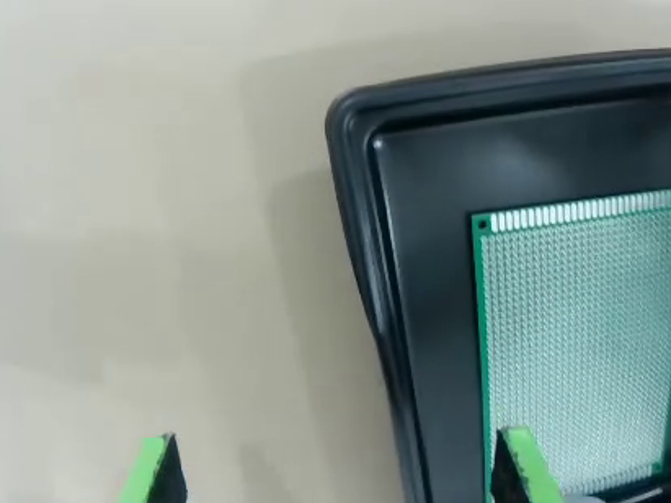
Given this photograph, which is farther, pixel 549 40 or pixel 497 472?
pixel 549 40

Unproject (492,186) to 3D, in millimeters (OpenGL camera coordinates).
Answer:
(49, 20, -180)

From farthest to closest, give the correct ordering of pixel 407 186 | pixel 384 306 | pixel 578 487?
pixel 578 487 > pixel 407 186 > pixel 384 306

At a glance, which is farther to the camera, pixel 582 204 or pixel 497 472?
pixel 582 204

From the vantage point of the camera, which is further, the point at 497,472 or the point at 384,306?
the point at 384,306

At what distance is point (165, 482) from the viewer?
0.126 meters

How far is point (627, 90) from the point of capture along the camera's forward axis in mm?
166

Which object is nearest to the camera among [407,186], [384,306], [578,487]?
[384,306]

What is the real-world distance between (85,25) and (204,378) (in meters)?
0.120

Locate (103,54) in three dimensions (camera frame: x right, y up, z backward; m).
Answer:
(-0.071, 0.060, -0.164)

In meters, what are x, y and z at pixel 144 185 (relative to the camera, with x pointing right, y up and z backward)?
(-0.059, 0.020, -0.174)

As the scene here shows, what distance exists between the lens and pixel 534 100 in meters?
0.164

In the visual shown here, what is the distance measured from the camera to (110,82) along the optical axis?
16.6cm

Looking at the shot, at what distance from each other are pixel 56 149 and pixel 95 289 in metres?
0.047

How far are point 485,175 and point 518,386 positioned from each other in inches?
2.96

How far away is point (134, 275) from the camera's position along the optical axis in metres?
0.180

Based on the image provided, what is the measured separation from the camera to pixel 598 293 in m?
0.190

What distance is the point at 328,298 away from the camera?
0.186m

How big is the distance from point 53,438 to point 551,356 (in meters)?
0.182

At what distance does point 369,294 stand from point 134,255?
7.7 cm

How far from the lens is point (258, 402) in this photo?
0.632 feet

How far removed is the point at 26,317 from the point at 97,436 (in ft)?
0.163

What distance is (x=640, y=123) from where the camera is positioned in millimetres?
177
